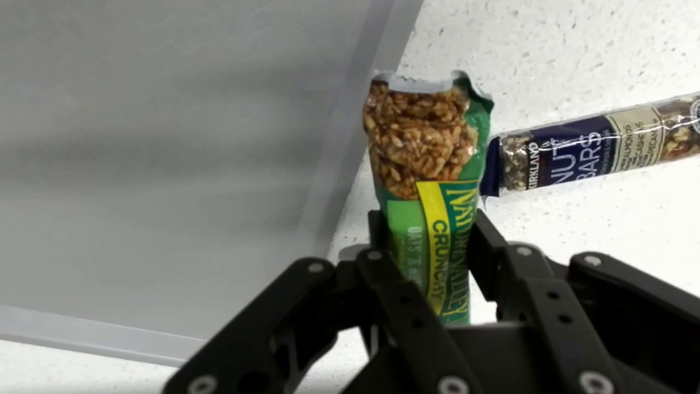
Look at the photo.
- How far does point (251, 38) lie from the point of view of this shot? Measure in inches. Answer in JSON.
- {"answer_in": 7.5}
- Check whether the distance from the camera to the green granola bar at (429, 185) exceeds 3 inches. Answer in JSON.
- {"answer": true}
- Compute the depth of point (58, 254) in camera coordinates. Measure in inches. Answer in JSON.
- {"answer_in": 10.5}
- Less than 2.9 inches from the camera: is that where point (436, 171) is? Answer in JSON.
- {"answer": false}
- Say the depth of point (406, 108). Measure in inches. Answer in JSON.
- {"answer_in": 5.3}
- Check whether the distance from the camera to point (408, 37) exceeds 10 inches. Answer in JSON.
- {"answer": false}
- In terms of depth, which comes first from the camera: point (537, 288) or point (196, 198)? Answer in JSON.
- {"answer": "point (537, 288)"}
